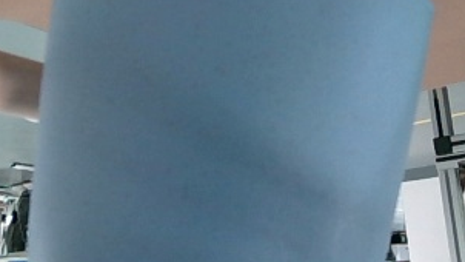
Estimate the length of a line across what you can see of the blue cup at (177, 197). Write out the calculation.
Physical span ≈ 6.9 cm
Edges: (36, 181), (389, 222)
Span in the image = √((389 - 36)² + (222 - 181)²) = 355 px
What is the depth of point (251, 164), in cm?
10.2
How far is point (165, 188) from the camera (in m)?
0.102
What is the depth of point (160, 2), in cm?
9.9
